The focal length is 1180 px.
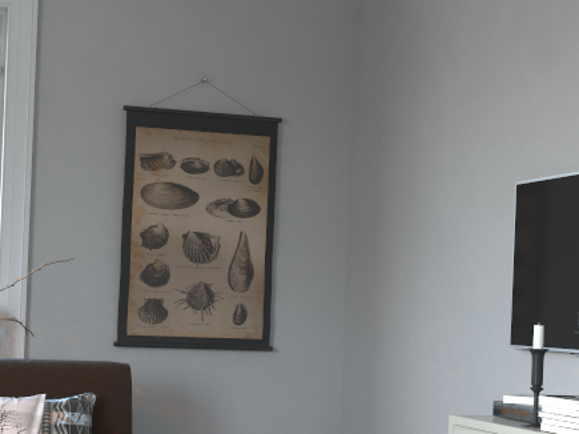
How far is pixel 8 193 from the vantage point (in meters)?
5.36

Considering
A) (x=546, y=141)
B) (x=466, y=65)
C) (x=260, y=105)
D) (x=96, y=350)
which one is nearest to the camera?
(x=546, y=141)

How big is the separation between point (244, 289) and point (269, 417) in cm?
64

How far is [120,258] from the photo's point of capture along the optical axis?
5541 millimetres

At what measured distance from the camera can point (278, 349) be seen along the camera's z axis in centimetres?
580

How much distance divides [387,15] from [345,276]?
1.27m

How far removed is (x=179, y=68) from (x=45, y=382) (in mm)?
1744

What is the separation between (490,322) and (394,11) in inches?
67.0

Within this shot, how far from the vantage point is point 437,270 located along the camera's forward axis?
5071mm

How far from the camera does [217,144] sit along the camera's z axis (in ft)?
18.7

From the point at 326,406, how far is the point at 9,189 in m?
1.89

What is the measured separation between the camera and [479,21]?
4.89 m

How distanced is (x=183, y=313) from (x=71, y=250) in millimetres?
613

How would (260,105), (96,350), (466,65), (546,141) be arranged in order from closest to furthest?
(546,141) → (466,65) → (96,350) → (260,105)

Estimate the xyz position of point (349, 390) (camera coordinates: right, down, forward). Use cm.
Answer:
(29, 85, 582)

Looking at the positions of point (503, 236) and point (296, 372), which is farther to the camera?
point (296, 372)

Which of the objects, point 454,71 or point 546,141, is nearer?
point 546,141

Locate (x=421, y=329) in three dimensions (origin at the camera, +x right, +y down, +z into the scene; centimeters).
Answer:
(56, 49, 517)

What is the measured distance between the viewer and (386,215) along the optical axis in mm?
5560

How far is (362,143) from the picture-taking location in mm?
5870

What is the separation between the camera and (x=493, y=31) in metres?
4.79

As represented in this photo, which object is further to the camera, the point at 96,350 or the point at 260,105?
the point at 260,105

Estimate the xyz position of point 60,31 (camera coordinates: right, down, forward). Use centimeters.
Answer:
(-107, -87, 551)
